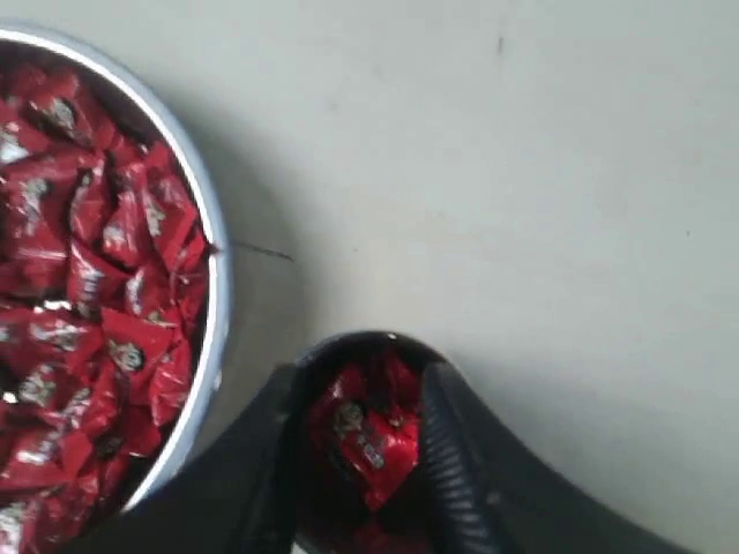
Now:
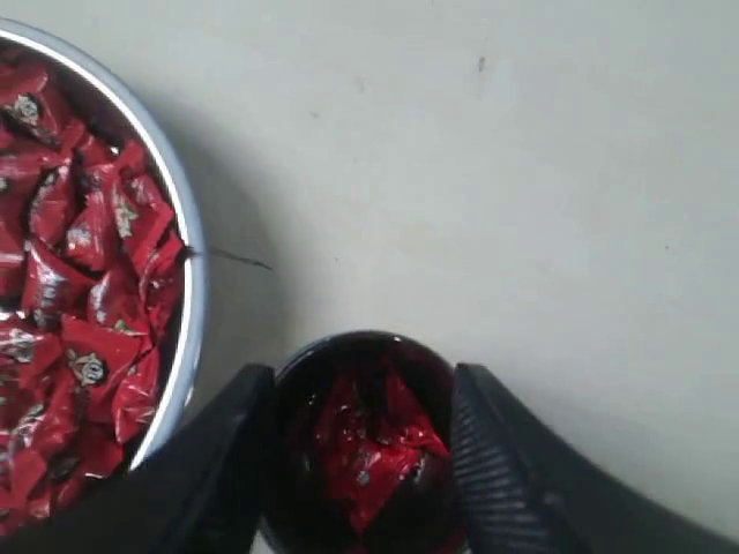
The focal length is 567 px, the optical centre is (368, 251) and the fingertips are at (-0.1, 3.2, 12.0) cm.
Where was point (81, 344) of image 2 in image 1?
[120, 334]
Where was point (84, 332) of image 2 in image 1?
[122, 324]
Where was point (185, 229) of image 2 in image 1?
[209, 226]
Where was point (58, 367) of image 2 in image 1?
[100, 355]
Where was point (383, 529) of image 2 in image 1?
[397, 509]
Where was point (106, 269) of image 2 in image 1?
[139, 265]
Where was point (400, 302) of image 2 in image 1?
[416, 293]
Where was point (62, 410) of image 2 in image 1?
[106, 395]
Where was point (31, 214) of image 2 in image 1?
[70, 214]
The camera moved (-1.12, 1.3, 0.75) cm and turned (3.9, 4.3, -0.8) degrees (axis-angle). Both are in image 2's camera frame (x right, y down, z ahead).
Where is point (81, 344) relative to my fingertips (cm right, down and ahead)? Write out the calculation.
Match in image 1: (120, 334)
Lens distortion: small
Corrected for the turn = (120, 334) rotated by (-3.9, -4.3, 0.8) degrees = (62, 374)
Shift in y = 374 - 344 = 30 px
Pixels from centre = 374 - 251 = 123 px
Depth = (focal length × move down - pixels from centre × move ahead) / shift = (567 × 1.3 - 123 × 0.75) / 30 = (737.1 - 92.25) / 30 = 644.85 / 30 = 21.5 cm
Right of the camera ≈ -10.7 cm
Down from the camera ≈ 3.5 cm
Offset = (right, down, depth) - fingertips = (-10.7, 3.5, 21.5) - (-0.1, 3.2, 12.0) = (-10.6, 0.3, 9.5) cm
Between the fingers? no
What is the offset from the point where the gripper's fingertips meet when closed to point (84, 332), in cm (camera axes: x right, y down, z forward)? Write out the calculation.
Match in image 1: (122, 324)
Lens distortion: small
Corrected for the turn = (122, 324) rotated by (-3.9, -4.3, 0.8) degrees = (65, 363)
Shift in y = 363 - 332 = 31 px
Pixels from centre = 363 - 251 = 112 px
Depth = (focal length × move down - pixels from centre × move ahead) / shift = (567 × 1.3 - 112 × 0.75) / 31 = (737.1 - 84) / 31 = 653.1 / 31 = 21.1 cm
Right of the camera ≈ -10.4 cm
Down from the camera ≈ 3.0 cm
Offset = (right, down, depth) - fingertips = (-10.4, 3.0, 21.1) - (-0.1, 3.2, 12.0) = (-10.3, -0.2, 9.1) cm
Between the fingers? no
